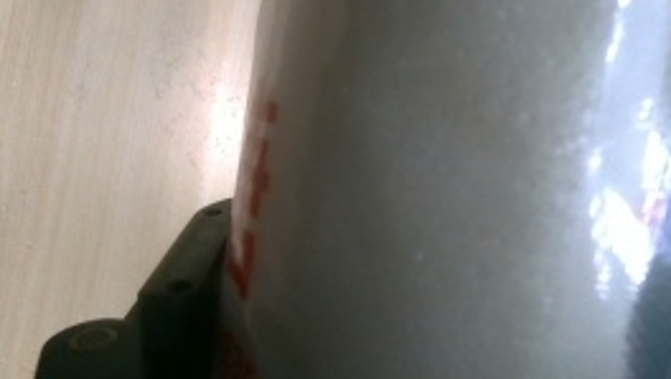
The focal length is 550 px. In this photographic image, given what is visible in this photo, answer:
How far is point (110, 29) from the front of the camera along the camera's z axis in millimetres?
190

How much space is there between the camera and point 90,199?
0.197 m

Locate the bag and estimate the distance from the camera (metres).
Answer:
[491,186], 0.057 metres

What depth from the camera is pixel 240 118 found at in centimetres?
28.0

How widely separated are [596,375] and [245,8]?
240mm

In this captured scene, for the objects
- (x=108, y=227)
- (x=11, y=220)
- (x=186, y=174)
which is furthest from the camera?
(x=186, y=174)

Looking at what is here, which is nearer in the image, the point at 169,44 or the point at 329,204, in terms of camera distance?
the point at 329,204

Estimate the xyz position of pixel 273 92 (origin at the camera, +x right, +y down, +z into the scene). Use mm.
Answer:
(-7, -12, 66)

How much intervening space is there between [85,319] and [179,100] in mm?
94

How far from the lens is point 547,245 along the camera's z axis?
58 mm

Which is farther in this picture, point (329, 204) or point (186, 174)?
point (186, 174)

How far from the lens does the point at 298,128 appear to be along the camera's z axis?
0.063 m

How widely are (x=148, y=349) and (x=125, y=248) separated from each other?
0.522 feet

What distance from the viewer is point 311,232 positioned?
0.207 ft

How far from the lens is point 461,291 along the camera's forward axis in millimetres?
59

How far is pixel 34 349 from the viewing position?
0.186 meters

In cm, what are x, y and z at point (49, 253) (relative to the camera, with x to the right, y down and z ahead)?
(-9.6, 2.1, 18.5)
